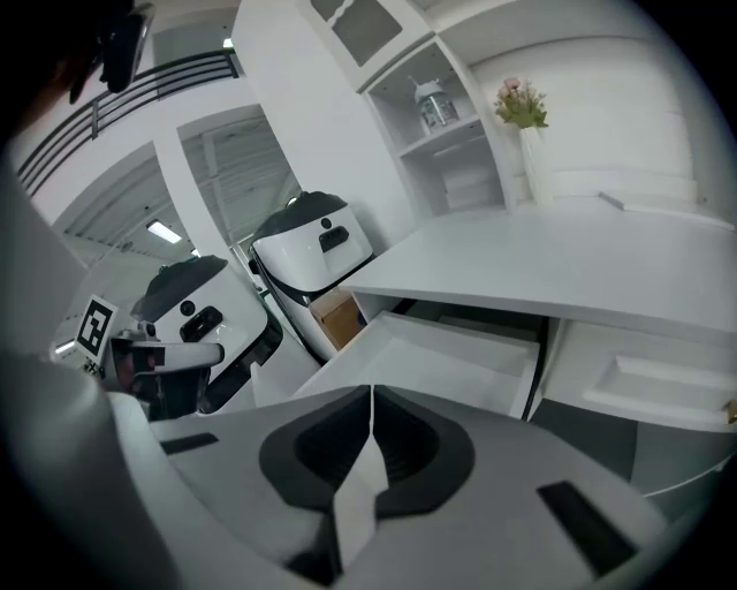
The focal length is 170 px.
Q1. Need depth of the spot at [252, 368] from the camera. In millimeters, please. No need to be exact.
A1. 281

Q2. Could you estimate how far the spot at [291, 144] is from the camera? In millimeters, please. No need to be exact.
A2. 1041

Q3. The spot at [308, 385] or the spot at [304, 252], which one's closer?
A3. spot at [308, 385]

